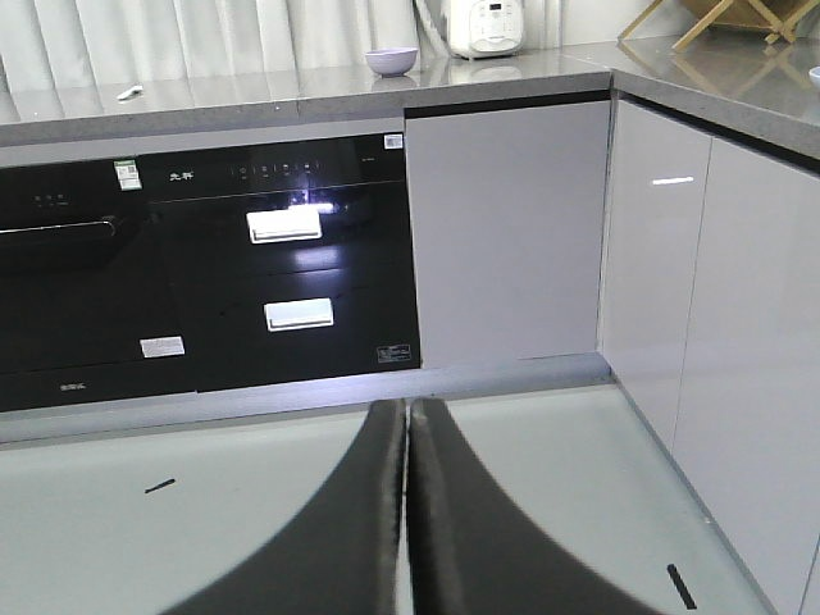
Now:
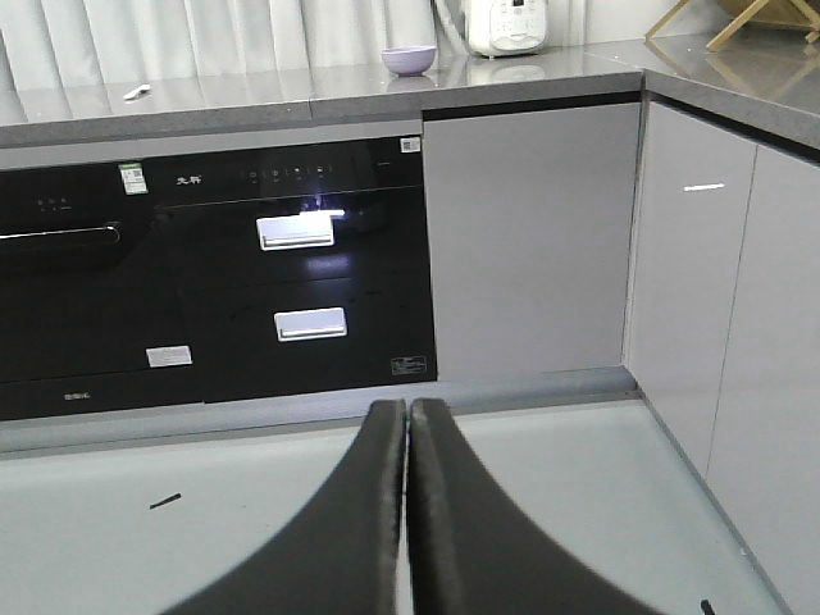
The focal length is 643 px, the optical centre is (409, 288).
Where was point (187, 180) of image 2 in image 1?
[180, 176]
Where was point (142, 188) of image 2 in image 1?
[137, 184]
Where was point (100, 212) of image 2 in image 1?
[96, 206]
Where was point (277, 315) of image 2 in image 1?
[267, 306]
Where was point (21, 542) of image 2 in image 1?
[20, 526]
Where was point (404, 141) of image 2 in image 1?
[387, 138]
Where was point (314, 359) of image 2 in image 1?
[303, 348]
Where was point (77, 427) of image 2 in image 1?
[73, 417]
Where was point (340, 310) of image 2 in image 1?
[327, 301]
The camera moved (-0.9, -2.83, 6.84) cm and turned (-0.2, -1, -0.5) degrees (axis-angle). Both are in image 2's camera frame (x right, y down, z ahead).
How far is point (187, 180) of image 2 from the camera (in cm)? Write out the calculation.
Match in image 1: (180, 176)
Lens distortion: small
Corrected for the turn = (180, 176) rotated by (0.2, 1, 0.5) degrees = (193, 172)
Parallax in y = 172 - 180 = -8 px, too small to triangulate
Estimated depth ≈ 137.5 cm
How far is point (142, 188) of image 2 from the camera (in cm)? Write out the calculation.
Match in image 1: (137, 184)
Lens distortion: small
Corrected for the turn = (137, 184) rotated by (0.2, 1, 0.5) degrees = (151, 180)
Parallax in x = 151 - 142 = 9 px, too small to triangulate
Estimated depth ≈ 137.9 cm
